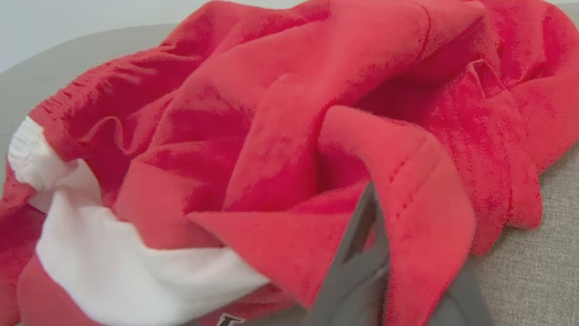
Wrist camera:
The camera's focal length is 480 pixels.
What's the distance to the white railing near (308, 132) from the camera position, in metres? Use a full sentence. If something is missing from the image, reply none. none
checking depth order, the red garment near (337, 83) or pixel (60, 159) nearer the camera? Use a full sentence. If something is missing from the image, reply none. Of the red garment near (337, 83) and pixel (60, 159), the camera is closer to the red garment near (337, 83).
